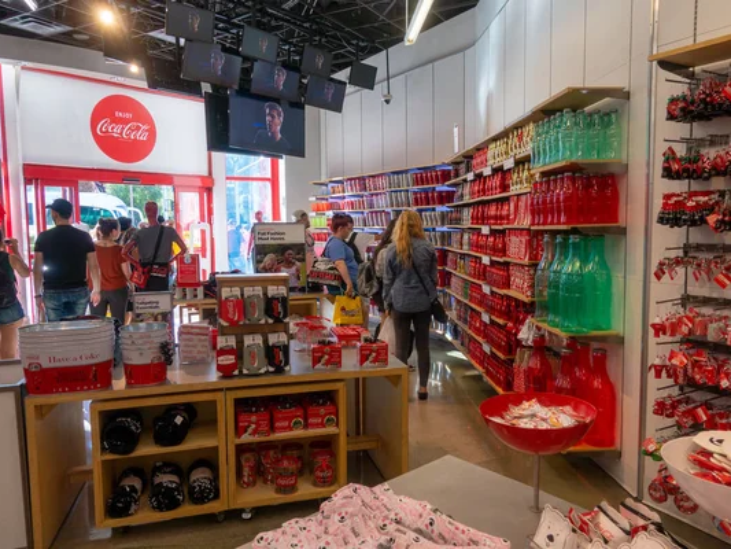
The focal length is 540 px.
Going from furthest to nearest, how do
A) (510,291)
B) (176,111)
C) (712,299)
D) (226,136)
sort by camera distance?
(176,111) > (226,136) > (510,291) > (712,299)

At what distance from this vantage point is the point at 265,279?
3.01 m

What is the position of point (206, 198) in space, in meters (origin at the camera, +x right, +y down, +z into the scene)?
(-3.58, -1.71, 12.33)

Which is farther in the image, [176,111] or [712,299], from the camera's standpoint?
[176,111]

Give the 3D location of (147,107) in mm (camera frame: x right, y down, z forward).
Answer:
(-4421, -3380, 11121)

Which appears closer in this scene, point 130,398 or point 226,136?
point 130,398

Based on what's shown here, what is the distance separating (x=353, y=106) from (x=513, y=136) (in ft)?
20.8

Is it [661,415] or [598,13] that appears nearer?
[661,415]

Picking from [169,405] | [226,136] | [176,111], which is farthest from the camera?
[176,111]

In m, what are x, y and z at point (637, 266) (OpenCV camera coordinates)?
(1.60, -0.04, 3.18)

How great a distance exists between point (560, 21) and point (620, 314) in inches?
92.2

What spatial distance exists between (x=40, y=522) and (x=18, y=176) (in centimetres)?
836

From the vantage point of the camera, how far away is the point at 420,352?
504 centimetres

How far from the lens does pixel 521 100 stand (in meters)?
5.18

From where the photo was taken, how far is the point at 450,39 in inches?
308

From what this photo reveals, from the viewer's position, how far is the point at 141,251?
6.04 metres

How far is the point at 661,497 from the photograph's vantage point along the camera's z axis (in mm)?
2577

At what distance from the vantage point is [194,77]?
704 centimetres

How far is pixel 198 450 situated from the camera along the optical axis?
129 inches

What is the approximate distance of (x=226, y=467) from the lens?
292 cm

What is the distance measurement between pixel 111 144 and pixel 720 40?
34.8 feet

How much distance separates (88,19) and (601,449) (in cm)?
1003

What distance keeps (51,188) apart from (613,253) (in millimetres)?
9652
